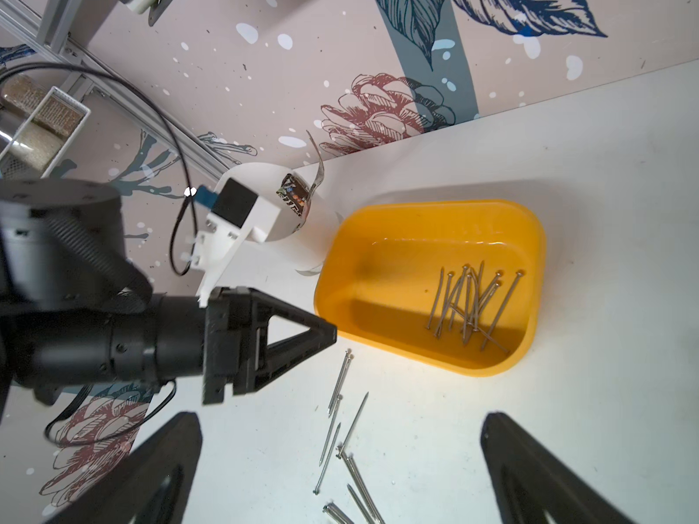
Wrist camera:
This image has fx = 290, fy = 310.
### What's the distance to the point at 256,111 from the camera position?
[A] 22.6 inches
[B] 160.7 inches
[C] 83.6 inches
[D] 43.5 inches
A

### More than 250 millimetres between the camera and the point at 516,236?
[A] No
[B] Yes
B

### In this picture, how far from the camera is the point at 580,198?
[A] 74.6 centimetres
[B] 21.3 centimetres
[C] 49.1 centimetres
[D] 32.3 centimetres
D

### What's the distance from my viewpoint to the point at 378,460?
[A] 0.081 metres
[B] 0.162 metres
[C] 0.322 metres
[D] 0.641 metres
C

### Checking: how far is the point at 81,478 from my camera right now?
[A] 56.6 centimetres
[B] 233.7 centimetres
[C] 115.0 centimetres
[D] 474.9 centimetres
A

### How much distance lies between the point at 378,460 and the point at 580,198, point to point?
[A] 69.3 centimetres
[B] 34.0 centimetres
B

